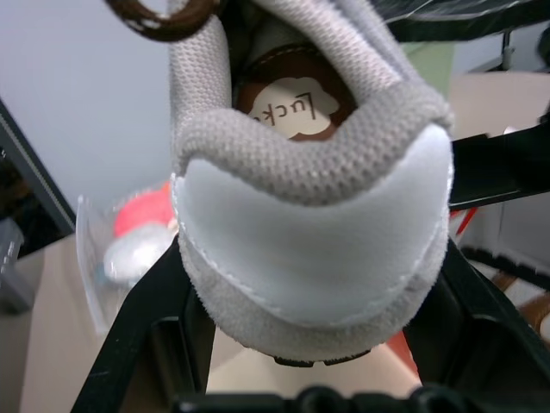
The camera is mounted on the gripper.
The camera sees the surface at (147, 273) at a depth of 7.1 centimetres.
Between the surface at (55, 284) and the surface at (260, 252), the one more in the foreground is the surface at (260, 252).
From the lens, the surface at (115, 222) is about 44.0 centimetres away.
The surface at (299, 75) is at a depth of 7.4 centimetres.
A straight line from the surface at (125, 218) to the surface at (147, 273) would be 39.9 centimetres long.
